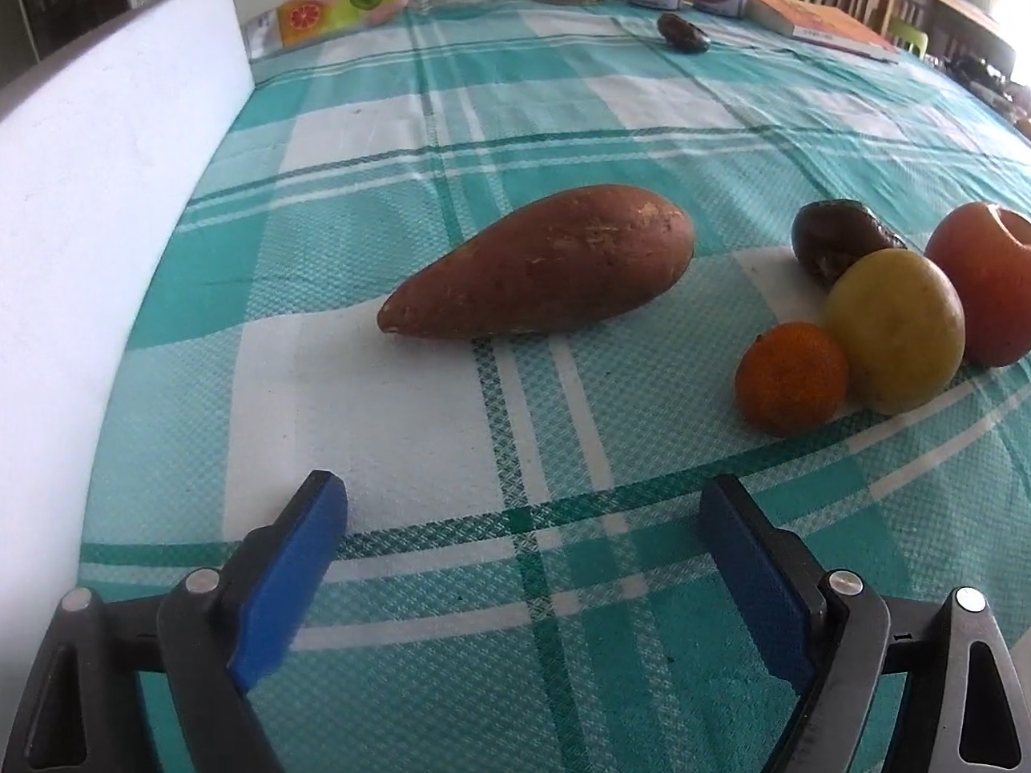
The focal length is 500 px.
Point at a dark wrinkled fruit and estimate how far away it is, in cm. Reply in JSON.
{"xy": [835, 232], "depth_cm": 13.8}
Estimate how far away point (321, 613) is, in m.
0.097
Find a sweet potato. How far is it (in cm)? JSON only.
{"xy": [576, 257], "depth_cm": 12.4}
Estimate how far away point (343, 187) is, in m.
0.202
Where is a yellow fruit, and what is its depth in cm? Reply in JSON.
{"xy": [892, 312], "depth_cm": 10.5}
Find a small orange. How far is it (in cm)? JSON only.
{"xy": [795, 376], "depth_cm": 11.0}
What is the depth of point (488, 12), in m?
0.395
